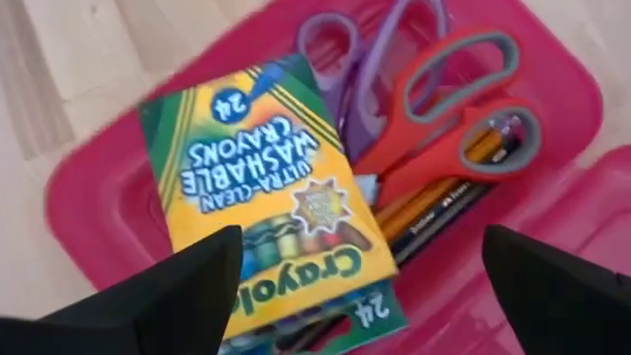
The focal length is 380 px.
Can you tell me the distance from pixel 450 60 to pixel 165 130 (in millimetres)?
131

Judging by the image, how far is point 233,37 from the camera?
0.196m

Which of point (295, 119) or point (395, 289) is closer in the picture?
point (295, 119)

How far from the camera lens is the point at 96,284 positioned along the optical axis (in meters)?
0.148

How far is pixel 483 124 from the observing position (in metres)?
0.169

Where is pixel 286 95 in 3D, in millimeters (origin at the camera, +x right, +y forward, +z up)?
(-11, 151, 33)

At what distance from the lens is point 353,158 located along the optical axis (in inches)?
6.73

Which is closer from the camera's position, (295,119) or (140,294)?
(140,294)

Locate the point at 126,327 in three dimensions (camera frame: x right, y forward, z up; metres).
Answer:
(-0.028, 0.057, -0.022)

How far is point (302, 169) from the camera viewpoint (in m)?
0.142

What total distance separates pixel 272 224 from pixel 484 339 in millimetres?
96

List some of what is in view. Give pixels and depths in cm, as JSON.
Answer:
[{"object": "scissors", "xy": [439, 91], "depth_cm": 16.9}, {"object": "crayon box", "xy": [270, 215], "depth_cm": 13.7}]

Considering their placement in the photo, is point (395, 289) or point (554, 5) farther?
point (554, 5)

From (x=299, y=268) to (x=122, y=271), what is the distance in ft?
0.269

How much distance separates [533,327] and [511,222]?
81 millimetres

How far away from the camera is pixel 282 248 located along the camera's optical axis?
0.133 metres

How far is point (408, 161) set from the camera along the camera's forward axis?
165 millimetres

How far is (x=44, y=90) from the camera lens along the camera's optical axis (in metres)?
0.196
